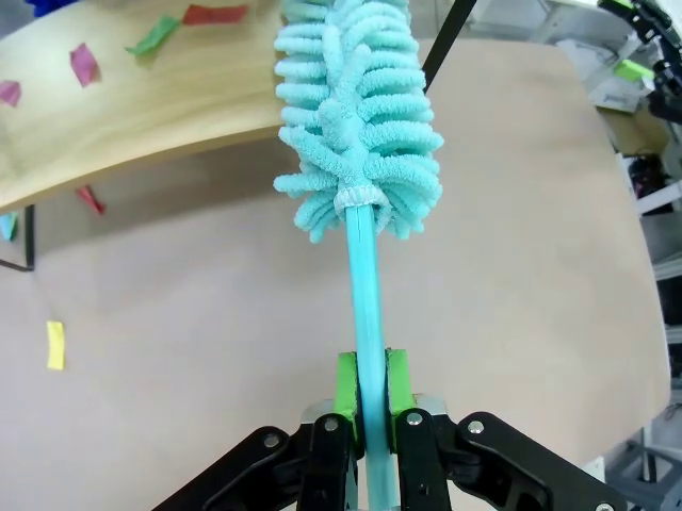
Prompt: closer to camera: pixel (618,457) or pixel (205,333)? Format: JSON
Response: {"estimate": "pixel (205,333)"}

Prompt: What distance is there between pixel (611,386) and pixel (580,129), in centimeters? Format: JSON
Response: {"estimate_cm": 36.8}

Prompt: I want the depth gap: how far behind pixel (281,26) is pixel (611,386), in centimeters? Format: JSON
Response: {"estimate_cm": 15.8}

Prompt: Order pixel (580,129) and pixel (191,465) by distance to the camera: which is closest? Format: JSON
Response: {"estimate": "pixel (191,465)"}

